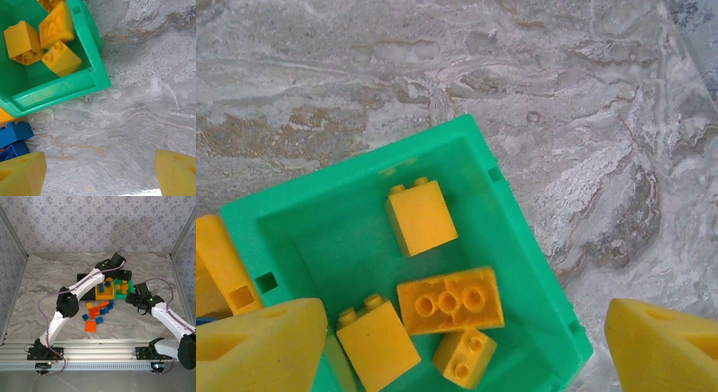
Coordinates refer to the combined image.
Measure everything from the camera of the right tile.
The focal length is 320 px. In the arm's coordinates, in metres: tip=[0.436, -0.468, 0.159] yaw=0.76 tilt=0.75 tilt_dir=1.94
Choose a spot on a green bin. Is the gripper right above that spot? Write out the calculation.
Green bin: at (522, 245)
Spot straight below the gripper: (405, 295)
Offset right in the image ≈ 0.050 m
Offset up in the image ≈ 0.027 m
Image right, in the arm's axes = (cos(yaw), sin(yaw)) = (cos(0.76), sin(0.76)) = (0.725, 0.689)
Image up, in the arm's axes = (-sin(yaw), cos(yaw)) = (-0.689, 0.725)
Move = offset right * image right + offset up * image up = 0.050 * (0.725, 0.689) + 0.027 * (-0.689, 0.725) = (0.018, 0.054) m
New position = tip + move = (0.436, -0.468) + (0.018, 0.054) = (0.454, -0.414) m
Length of the move = sqrt(0.018^2 + 0.054^2) = 0.057 m
Lined up (within 0.02 m)? 0.057 >= 0.02, so no
